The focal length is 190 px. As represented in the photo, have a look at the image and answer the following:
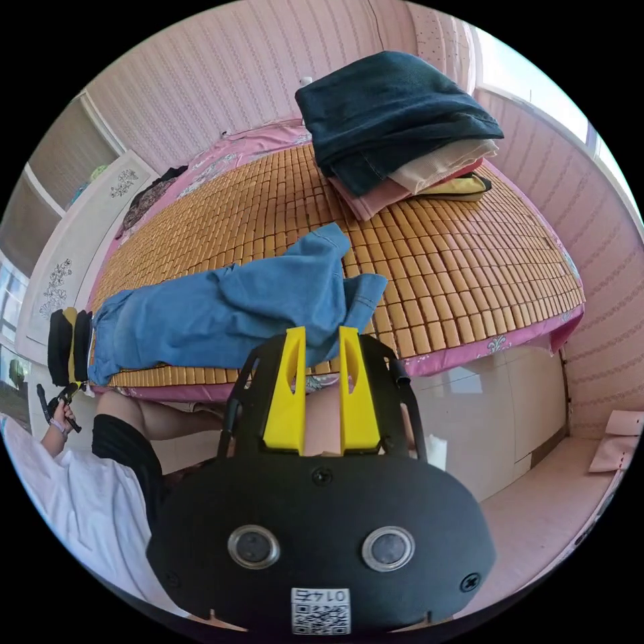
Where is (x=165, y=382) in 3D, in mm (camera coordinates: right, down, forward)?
(-305, 107, 285)

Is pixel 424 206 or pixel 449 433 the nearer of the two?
pixel 424 206

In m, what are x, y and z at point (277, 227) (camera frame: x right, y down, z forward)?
(-0.088, -0.205, 0.348)

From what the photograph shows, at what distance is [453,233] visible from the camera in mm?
269

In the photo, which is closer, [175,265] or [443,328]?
[443,328]

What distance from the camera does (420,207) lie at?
300 millimetres

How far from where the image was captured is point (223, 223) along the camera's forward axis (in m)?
0.412

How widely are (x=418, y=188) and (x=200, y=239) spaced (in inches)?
20.21

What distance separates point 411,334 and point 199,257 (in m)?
0.470

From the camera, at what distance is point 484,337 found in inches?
8.23

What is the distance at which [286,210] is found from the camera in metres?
0.373

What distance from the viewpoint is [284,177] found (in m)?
0.436

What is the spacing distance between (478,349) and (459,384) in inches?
21.00

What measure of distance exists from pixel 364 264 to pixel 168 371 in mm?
411

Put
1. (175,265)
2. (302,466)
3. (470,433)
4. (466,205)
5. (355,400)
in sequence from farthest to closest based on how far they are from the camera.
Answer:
(470,433)
(175,265)
(466,205)
(355,400)
(302,466)

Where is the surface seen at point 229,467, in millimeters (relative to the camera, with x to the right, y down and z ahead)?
(-28, 43, 44)

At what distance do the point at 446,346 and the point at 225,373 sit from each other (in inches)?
12.92

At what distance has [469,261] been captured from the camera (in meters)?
0.245

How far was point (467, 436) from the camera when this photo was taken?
1.768 feet

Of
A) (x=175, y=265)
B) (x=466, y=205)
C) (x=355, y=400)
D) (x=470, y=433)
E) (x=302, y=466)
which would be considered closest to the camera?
(x=302, y=466)

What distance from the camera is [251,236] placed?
35.4 cm

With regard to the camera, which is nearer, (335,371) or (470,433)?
(335,371)

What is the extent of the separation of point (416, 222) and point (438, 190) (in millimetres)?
98
